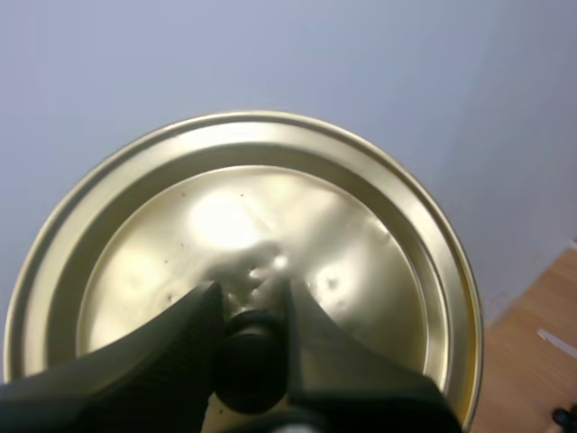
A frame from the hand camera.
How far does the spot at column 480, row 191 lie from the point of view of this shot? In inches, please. Maybe 18.0 inches.
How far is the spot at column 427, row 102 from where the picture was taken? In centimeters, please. I'd say 37.5 centimeters.
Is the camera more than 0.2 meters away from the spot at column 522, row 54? Yes
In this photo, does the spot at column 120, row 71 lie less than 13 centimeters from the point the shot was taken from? No
